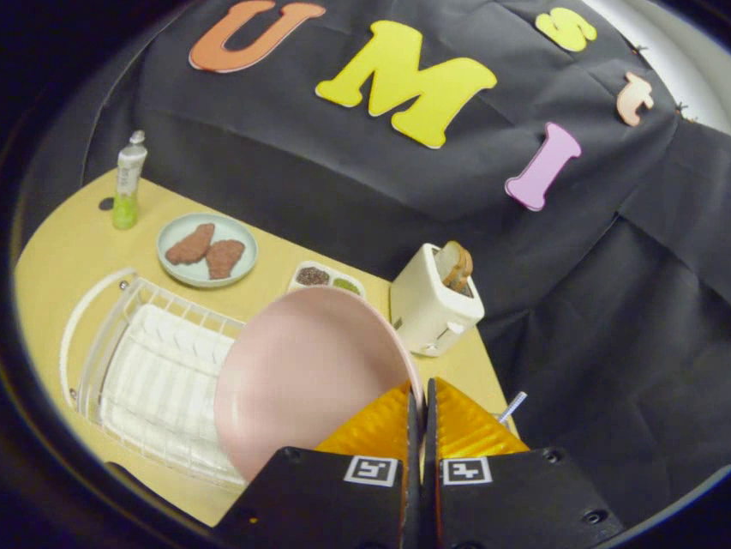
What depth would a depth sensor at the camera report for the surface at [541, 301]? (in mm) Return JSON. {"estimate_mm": 903}
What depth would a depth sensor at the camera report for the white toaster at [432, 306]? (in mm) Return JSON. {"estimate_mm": 491}
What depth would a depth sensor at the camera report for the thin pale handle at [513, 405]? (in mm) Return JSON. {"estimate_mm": 333}
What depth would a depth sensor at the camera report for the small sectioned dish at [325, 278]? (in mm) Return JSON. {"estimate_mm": 642}
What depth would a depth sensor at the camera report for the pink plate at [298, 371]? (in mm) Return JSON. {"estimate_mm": 225}
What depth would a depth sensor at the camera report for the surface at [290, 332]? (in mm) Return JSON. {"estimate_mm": 241}
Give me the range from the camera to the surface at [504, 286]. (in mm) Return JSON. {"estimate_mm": 875}
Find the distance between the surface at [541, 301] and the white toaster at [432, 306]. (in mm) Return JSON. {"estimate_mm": 687}
